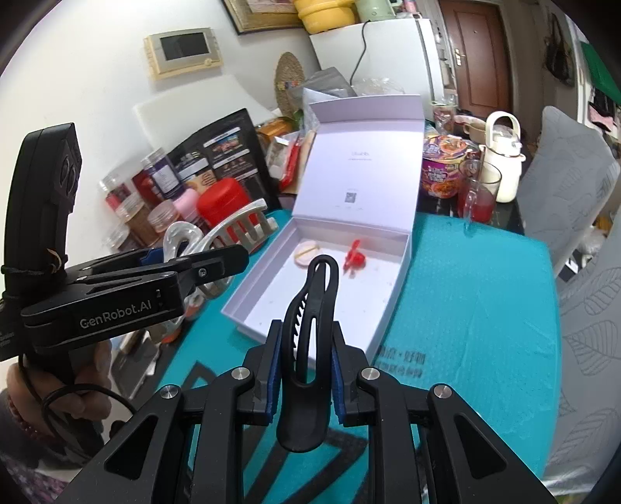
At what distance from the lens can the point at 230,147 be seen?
0.448 m

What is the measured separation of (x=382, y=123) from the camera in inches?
14.69

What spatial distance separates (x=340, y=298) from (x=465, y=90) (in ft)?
12.690

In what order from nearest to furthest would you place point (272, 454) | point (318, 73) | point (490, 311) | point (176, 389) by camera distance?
point (176, 389) → point (272, 454) → point (490, 311) → point (318, 73)

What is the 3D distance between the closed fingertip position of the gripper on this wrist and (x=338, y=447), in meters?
0.208

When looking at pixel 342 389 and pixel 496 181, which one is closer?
pixel 342 389

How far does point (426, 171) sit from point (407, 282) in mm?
246

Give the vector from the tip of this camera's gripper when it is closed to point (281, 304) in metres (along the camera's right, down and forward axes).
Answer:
(-0.039, 0.030, 0.260)

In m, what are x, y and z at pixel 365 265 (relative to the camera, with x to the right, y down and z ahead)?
(0.099, 0.001, 0.388)

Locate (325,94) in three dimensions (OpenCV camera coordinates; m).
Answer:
(0.053, -0.434, 0.493)

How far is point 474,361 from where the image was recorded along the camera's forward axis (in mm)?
231

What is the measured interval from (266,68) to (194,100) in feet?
1.136

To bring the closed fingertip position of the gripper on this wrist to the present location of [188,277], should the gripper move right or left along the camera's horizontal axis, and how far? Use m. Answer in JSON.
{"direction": "left", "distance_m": 0.060}

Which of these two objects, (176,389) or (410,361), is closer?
(176,389)

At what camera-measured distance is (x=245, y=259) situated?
0.495 ft

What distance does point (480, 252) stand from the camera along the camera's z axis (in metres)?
0.316

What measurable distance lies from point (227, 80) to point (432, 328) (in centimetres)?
80.4

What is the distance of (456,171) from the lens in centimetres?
38.6

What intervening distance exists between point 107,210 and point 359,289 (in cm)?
55.3

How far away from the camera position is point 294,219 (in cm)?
44.6

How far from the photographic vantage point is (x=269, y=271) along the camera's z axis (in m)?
0.420

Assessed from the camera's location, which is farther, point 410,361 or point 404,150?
point 404,150

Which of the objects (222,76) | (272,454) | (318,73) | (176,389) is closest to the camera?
(176,389)

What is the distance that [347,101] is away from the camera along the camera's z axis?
0.368m

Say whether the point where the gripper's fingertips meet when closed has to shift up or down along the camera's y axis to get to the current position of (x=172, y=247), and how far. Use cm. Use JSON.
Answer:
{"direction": "up", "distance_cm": 5.0}

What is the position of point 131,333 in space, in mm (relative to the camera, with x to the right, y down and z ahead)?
(-406, 160, 435)

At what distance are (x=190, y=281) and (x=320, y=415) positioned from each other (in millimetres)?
89
